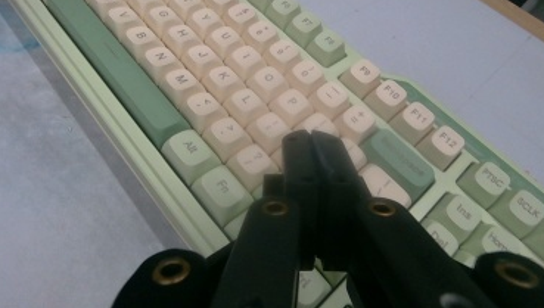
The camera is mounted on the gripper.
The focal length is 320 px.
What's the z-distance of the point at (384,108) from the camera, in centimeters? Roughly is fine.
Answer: 17 centimeters
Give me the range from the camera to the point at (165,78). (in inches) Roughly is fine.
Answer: 6 inches
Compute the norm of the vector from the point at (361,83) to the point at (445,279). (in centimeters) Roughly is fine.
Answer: 14 centimeters
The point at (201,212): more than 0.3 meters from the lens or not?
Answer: no
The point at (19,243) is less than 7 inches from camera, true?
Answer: yes
